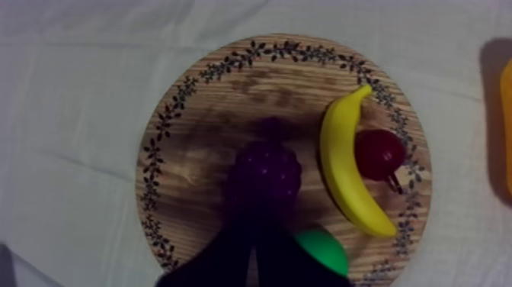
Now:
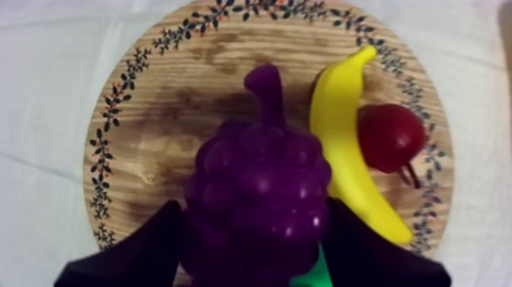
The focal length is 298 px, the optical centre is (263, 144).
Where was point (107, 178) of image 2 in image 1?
[157, 178]
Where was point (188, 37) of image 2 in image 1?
[228, 71]
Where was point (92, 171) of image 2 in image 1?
[144, 172]
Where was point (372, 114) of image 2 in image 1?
[366, 137]
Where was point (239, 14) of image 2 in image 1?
[269, 56]
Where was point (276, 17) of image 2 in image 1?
[297, 60]
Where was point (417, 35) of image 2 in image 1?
[407, 74]
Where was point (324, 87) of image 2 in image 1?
[331, 116]
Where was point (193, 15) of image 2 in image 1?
[232, 54]
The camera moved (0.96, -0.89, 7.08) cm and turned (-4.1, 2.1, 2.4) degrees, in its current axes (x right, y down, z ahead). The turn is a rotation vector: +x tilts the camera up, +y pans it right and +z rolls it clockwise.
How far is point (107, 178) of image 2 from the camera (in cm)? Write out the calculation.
Match in image 1: (157, 178)
Lens distortion: too large to triangulate
Depth by eye ≈ 22.1 cm
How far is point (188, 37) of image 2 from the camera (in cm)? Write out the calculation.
Match in image 1: (228, 71)
Lens distortion: too large to triangulate
Depth by eye ≈ 22.2 cm
